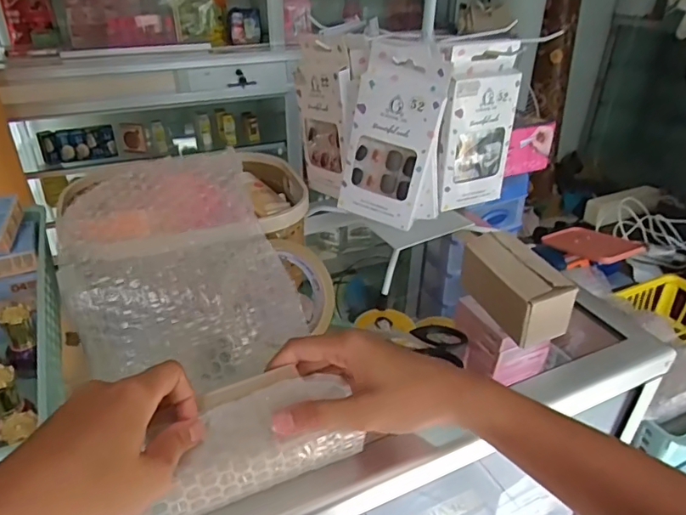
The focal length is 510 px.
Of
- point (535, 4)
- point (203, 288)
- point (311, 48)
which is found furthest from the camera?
point (535, 4)

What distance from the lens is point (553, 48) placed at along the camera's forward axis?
2.327 metres

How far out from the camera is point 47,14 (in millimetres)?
1616

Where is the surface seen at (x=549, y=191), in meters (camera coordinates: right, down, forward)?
(0.992, -0.316, 2.476)

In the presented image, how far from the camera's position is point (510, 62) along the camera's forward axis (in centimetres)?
43.6

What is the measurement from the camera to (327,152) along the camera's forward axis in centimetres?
47.9

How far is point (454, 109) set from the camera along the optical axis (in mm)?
427

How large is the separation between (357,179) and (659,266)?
823 mm

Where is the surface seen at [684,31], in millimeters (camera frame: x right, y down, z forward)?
(679, -450, 1028)

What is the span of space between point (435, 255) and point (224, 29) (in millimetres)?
1460

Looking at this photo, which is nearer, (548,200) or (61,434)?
(61,434)

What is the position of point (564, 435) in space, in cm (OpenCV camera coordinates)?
(12.9, 10.4, 30.1)

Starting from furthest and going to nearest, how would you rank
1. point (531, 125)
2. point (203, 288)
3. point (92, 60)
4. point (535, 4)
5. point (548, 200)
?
point (548, 200) > point (535, 4) > point (92, 60) > point (531, 125) > point (203, 288)

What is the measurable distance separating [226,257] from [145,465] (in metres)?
0.196

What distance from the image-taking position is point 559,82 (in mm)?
2350

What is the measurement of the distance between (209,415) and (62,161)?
1.633 m

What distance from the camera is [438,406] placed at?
12.00 inches

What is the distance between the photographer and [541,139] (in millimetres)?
699

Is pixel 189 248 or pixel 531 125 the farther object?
pixel 531 125

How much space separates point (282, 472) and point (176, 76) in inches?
63.62

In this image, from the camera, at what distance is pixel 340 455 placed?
13.19 inches

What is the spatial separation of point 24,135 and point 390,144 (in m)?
1.885

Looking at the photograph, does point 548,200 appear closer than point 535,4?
No
